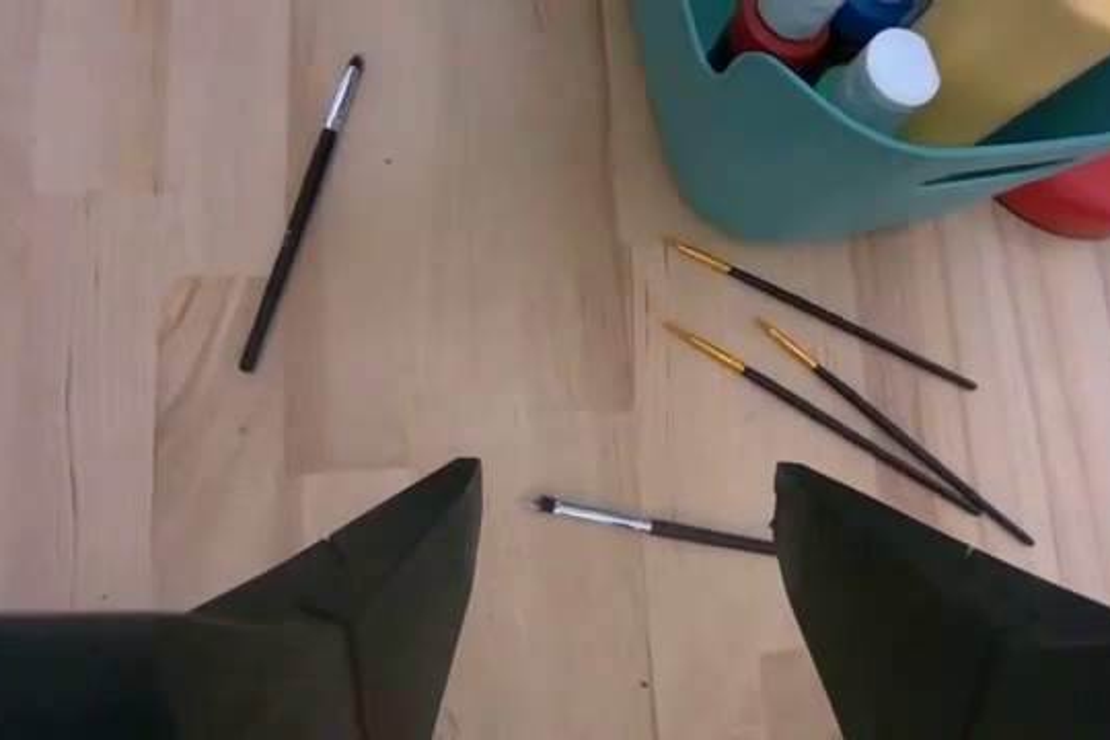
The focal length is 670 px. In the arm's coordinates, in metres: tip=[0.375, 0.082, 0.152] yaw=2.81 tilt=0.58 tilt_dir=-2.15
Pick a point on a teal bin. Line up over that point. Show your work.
Teal bin: pixel (792, 175)
Spot straight below the gripper: (536, 500)
Gap right in the picture ≈ 0.078 m
Gap up in the picture ≈ 0.107 m
Picture right, in the arm's axes = (cos(yaw), sin(yaw)) = (cos(2.81), sin(2.81)) = (-0.946, 0.326)
Picture up, in the arm's axes = (-sin(yaw), cos(yaw)) = (-0.326, -0.946)
Move = gap right × picture right + gap up × picture up = 0.078 × (-0.946, 0.326) + 0.107 × (-0.326, -0.946) = (-0.109, -0.076) m
New position = tip + move = (0.375, 0.082) + (-0.109, -0.076) = (0.266, 0.006) m
Distance to move = √((-0.109)² + (-0.076)²) = 0.133 m
Lined up before the move (within 0.02 m)? 0.133 ≥ 0.02, so no
